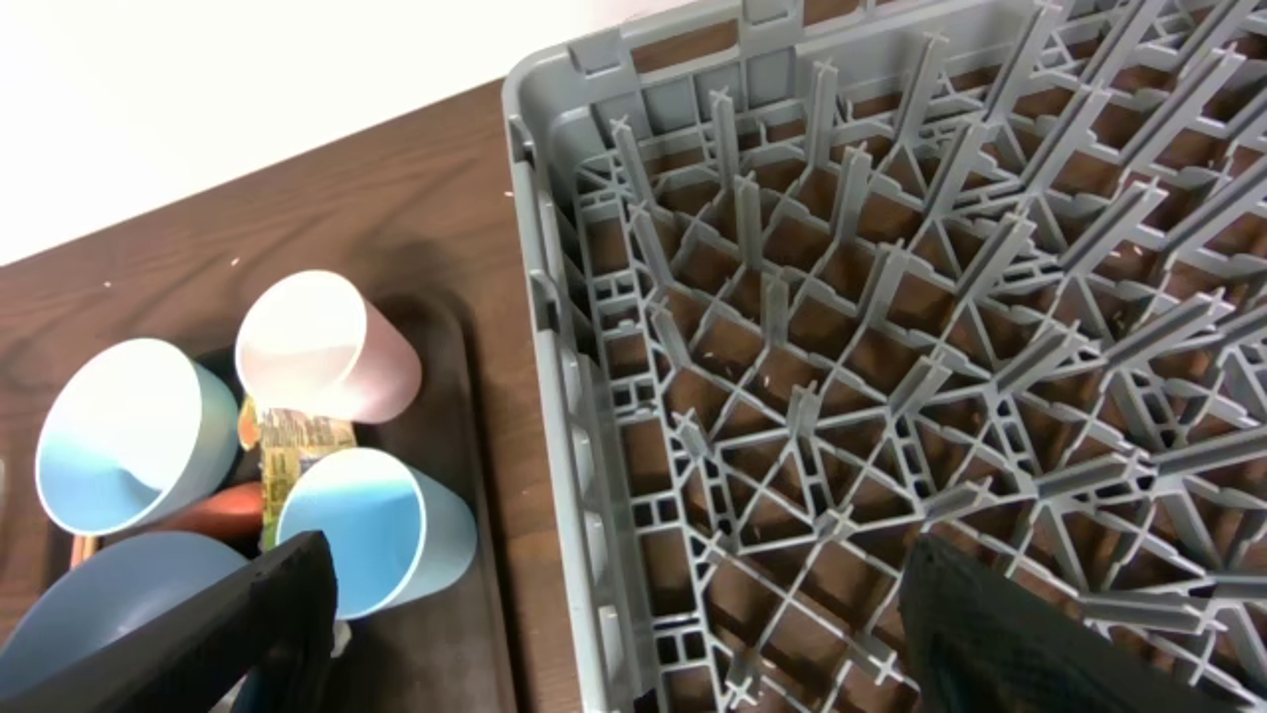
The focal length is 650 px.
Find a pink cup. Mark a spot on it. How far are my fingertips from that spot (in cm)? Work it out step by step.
Where the fingertips would meet: pixel (625, 589), depth ≈ 9.5 cm
Pink cup: pixel (327, 359), depth ≈ 38.1 cm
Forward = object depth - fingertip depth = 38.1 - 9.5 = 28.6 cm
Right of the fingertips ≈ -17.8 cm
Down from the fingertips ≈ -3.1 cm
Distance = √(forward² + right² + down²) = √(28.6² + (-17.8)² + (-3.1)²) = 33.8 cm
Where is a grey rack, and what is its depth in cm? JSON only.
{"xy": [895, 210], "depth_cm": 36.8}
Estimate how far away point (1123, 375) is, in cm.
30.6
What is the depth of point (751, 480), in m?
0.33
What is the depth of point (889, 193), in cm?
36.7
